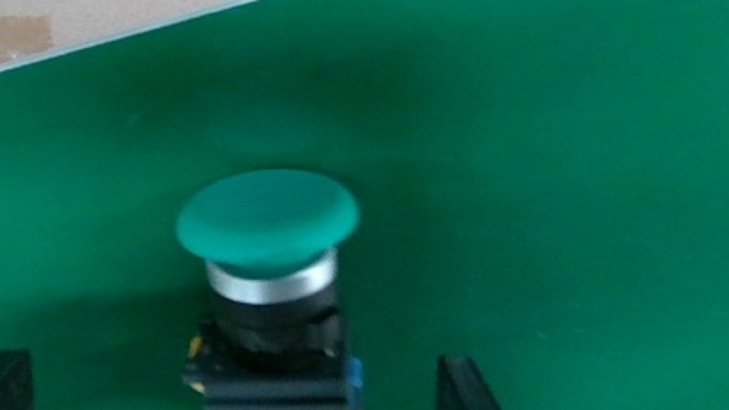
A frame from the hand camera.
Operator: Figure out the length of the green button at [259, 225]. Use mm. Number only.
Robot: 42
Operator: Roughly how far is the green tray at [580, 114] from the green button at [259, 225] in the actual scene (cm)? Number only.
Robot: 7.8
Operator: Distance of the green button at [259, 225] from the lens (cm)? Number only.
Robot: 15.5
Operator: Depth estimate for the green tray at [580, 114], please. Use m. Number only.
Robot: 0.158
